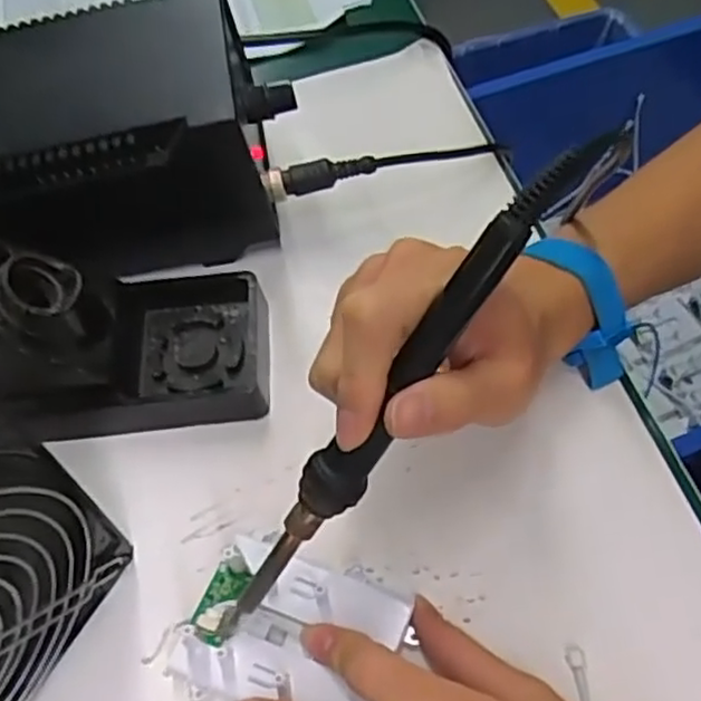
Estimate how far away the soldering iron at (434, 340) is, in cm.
24.7
